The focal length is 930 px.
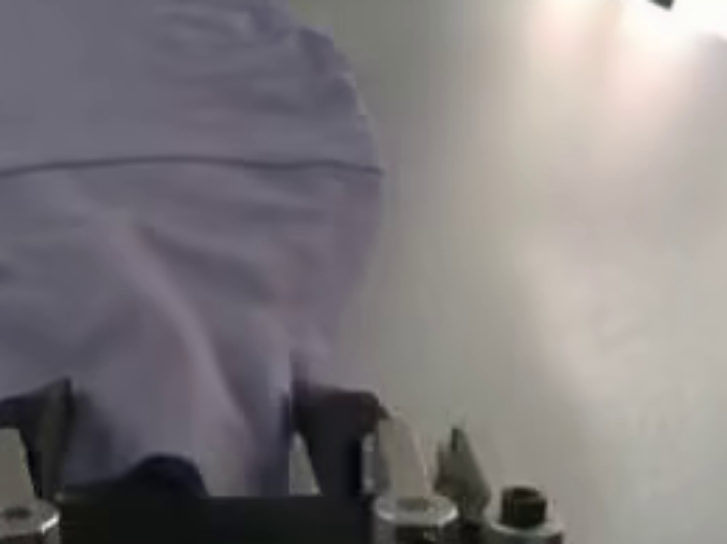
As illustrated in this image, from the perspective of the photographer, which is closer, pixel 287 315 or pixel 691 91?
pixel 287 315

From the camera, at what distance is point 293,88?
0.418m

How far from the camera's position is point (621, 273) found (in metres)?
0.339

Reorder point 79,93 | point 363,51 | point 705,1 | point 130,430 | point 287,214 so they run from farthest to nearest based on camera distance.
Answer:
point 705,1, point 363,51, point 79,93, point 287,214, point 130,430

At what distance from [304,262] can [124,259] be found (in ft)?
0.199

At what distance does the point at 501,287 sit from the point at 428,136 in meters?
0.113

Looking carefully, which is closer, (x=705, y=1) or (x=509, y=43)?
(x=509, y=43)

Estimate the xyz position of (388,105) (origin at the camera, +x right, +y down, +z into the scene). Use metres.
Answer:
(0.010, -0.076, 0.432)

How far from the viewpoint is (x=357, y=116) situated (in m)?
0.397

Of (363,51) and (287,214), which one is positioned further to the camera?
(363,51)

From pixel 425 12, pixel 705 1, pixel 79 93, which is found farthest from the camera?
pixel 705 1

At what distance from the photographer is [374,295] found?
0.982 feet

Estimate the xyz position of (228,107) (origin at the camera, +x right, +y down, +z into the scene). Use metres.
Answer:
(-0.057, -0.069, 0.389)

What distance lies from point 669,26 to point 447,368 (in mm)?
393

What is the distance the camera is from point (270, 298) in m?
0.272

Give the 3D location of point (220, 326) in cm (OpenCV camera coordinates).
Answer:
(-3.9, 1.5, 25.1)

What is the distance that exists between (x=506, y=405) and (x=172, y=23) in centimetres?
28.9

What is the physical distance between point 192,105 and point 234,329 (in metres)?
0.165

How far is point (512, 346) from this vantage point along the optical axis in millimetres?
291

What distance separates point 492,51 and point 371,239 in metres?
0.227

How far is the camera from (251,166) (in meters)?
0.346

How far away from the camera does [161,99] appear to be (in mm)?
385

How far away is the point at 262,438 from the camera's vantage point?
9.77 inches
